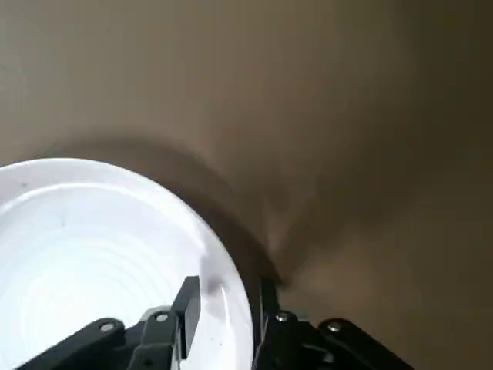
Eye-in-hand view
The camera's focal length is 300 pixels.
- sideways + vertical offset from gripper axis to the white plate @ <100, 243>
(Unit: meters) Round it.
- left 0.07 m, then up 0.02 m
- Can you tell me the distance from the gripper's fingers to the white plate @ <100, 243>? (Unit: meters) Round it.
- 0.08 m
